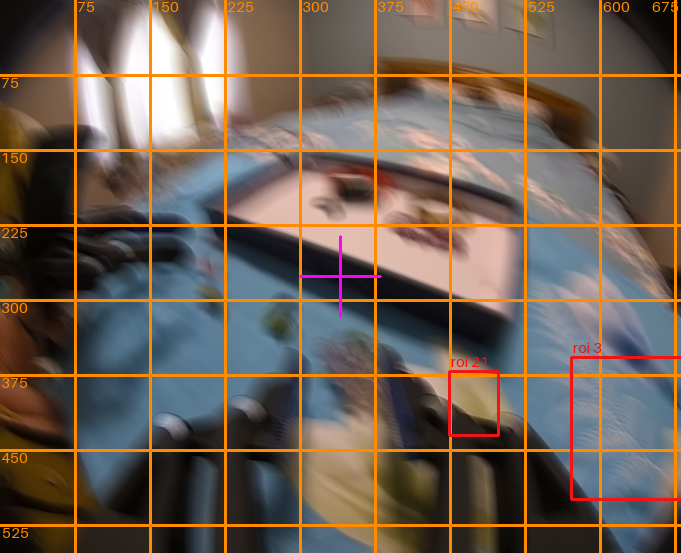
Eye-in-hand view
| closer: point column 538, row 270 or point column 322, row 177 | point column 538, row 270 |
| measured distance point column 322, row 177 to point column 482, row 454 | 35.9 cm |
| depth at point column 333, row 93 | 214.2 cm |
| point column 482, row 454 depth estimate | 6.3 cm |
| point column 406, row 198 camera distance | 28.4 cm |
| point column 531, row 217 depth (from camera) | 24.3 cm |
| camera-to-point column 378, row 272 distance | 16.0 cm |
